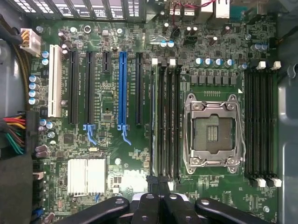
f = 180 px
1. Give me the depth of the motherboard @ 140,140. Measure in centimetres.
23
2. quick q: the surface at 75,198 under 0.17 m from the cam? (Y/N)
N.
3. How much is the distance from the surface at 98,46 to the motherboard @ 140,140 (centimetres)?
13
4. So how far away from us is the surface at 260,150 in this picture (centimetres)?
24
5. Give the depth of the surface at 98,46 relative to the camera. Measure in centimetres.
23
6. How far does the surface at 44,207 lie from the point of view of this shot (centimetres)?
22
